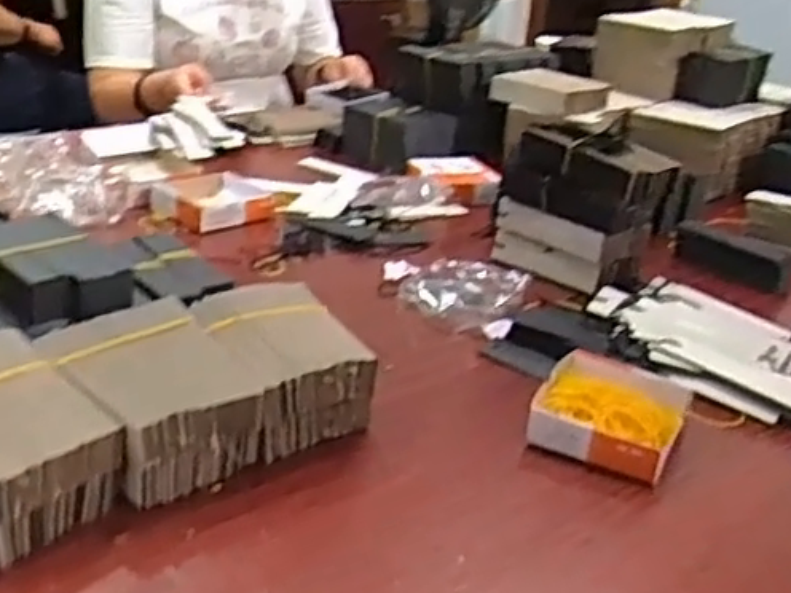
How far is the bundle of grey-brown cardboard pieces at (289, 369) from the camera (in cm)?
73.1
